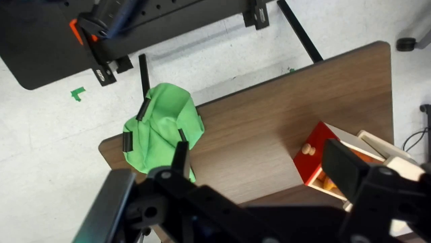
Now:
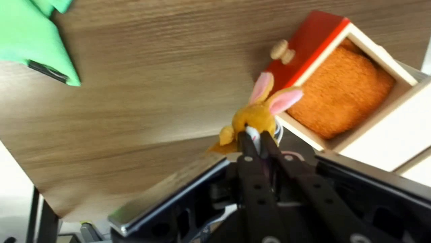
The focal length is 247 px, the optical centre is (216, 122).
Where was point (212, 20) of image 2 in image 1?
[265, 135]
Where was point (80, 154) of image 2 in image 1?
hidden
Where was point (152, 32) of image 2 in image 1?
[233, 147]
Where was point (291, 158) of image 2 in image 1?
on the gripper
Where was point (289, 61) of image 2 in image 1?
[313, 154]
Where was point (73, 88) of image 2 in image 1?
hidden
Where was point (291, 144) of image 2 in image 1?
hidden
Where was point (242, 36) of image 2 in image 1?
[283, 139]
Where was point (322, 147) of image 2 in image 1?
[344, 197]
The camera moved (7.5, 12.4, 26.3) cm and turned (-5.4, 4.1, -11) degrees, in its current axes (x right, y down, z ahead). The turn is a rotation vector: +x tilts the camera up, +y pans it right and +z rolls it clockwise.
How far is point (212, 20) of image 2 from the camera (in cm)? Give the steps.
Same point in image 1: (265, 135)
Lens distortion: small
With the camera's turn undone = (265, 135) rotated by (5.4, -4.1, 11) degrees = (246, 119)
Disparity in y = 119 - 20 = 99 px
Pixels from centre = 119 - 122 = -3 px
Depth = (focal length * move down - pixels from centre * move ahead) / disparity = (247 * 12.4 - (-3) * 26.3) / 99 = (3062.8 - (-78.9)) / 99 = 3141.7 / 99 = 31.7 cm
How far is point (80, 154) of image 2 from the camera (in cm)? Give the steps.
Same point in image 1: hidden, so can't triangulate
Depth ≈ 42.8 cm
